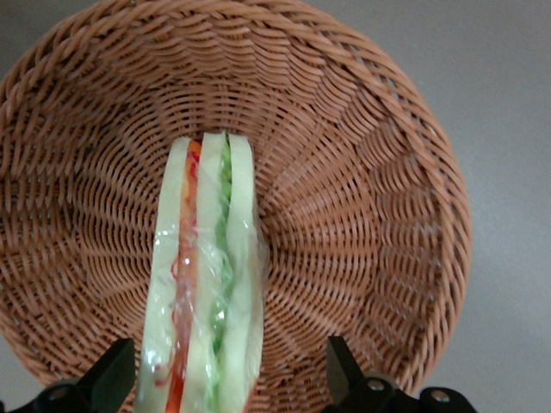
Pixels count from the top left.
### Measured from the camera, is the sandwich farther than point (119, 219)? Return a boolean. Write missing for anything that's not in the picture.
False

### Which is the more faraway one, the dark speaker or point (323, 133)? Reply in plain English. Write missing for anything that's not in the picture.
missing

